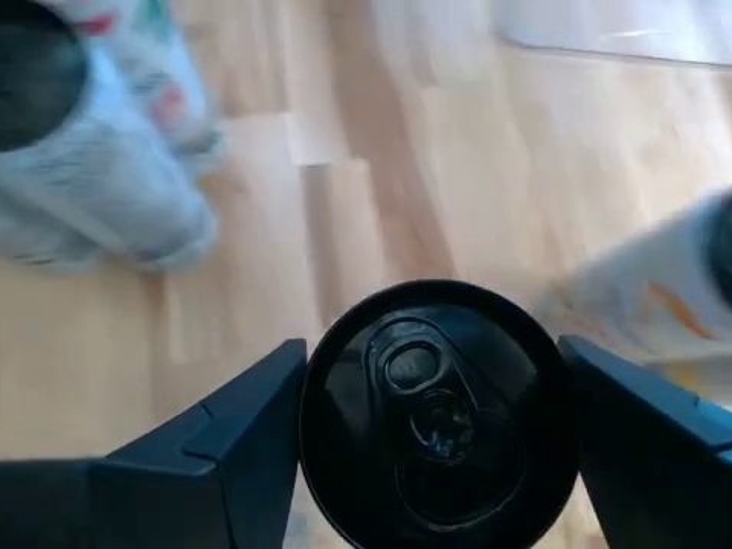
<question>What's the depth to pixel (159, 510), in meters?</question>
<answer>About 0.050 meters.</answer>
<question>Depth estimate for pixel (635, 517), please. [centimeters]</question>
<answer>About 7.4 centimeters.</answer>
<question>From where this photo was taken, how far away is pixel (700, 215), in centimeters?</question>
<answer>About 16.4 centimeters.</answer>
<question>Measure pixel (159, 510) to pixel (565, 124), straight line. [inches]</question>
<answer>About 14.1 inches.</answer>
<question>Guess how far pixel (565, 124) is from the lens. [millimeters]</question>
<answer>About 341 millimeters.</answer>
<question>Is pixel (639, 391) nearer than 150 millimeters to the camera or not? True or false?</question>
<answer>True.</answer>
